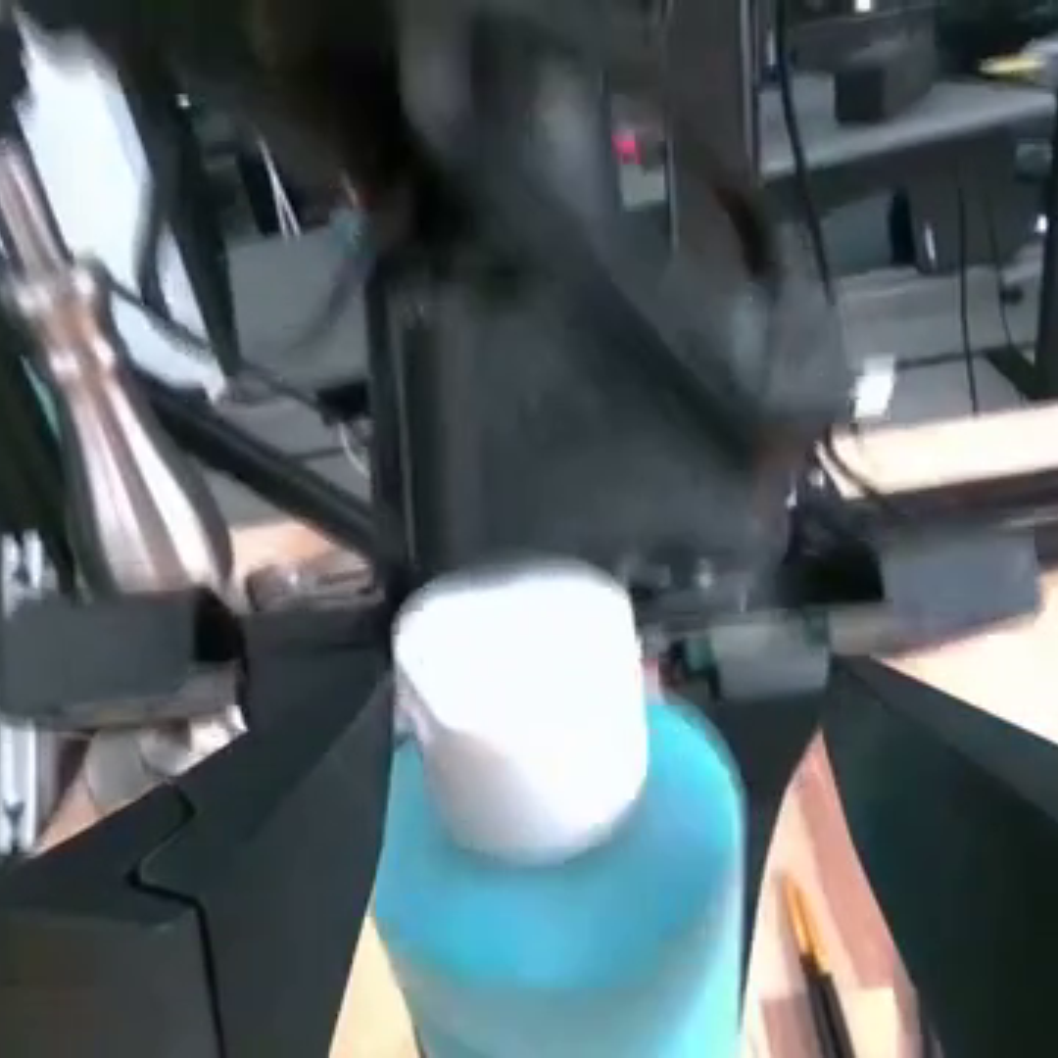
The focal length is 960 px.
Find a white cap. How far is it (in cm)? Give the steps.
Pixel: (512, 636)
Endpoints: (506, 567), (540, 862)
Span in pixels = sqrt((540 - 506)^2 + (862 - 567)^2) = 297 px
Actual span: about 3.4 cm
Depth = focal length * actual span / span in pixels = 960 * 3.4 / 297 = 11.0 cm
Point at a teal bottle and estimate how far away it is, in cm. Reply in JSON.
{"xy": [559, 886], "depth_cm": 10.5}
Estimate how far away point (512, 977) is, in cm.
10.1
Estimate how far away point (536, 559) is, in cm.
11.9
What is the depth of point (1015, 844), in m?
0.072
